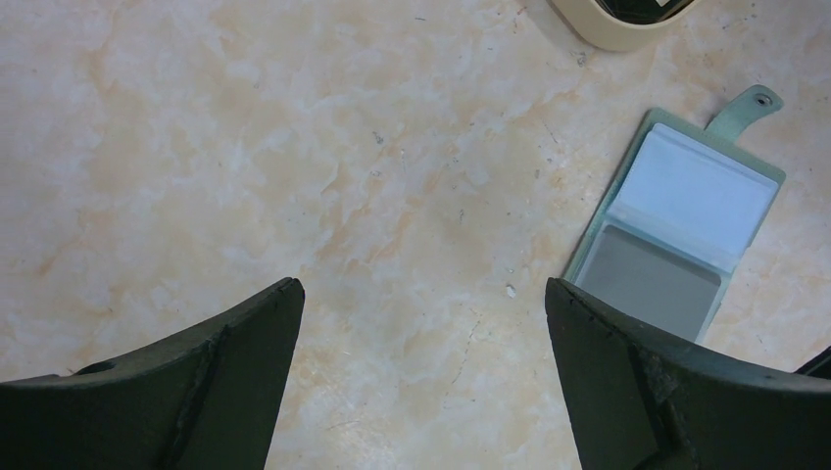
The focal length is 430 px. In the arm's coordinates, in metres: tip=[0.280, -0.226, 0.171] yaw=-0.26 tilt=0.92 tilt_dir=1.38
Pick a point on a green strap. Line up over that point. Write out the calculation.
Green strap: pixel (757, 102)
Spot straight below the gripper: (442, 271)
Offset right in the image ≈ 0.197 m
Offset up in the image ≈ 0.106 m
Image right, in the arm's axes = (cos(yaw), sin(yaw)) = (cos(-0.26), sin(-0.26)) = (0.966, -0.257)
Image up, in the arm's axes = (-sin(yaw), cos(yaw)) = (0.257, 0.966)
Move = offset right × image right + offset up × image up = 0.197 × (0.966, -0.257) + 0.106 × (0.257, 0.966) = (0.218, 0.052) m
New position = tip + move = (0.280, -0.226) + (0.218, 0.052) = (0.498, -0.174) m
Distance to move = √(0.218² + 0.052²) = 0.224 m
Lined up to begin with (within 0.02 m)? 0.224 ≥ 0.02, so no
